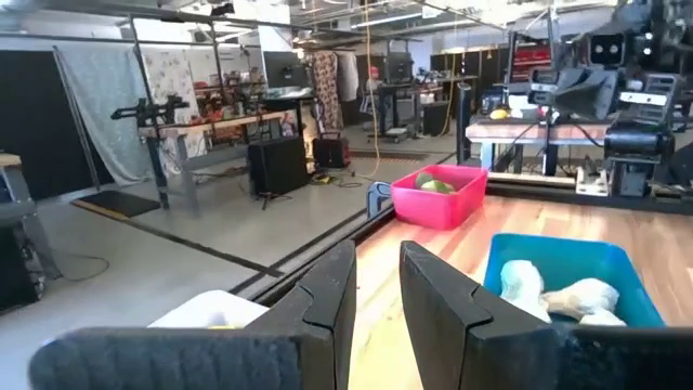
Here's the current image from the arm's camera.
The range from the camera to the surface at (301, 241) is 2.72 m.
The range from the camera to the surface at (18, 315) is 1.99 m.
The range from the camera to the surface at (33, 337) is 1.80 m.
The range from the camera to the surface at (249, 213) is 3.44 m.
The range from the camera to the surface at (251, 108) is 4.00 m.
The range from the camera to the surface at (200, 63) is 4.35 m.
Measured from the camera, the surface at (652, 116) is 0.42 m away.
The vector from the surface at (301, 241) to the surface at (251, 108) has a length of 2.00 m.
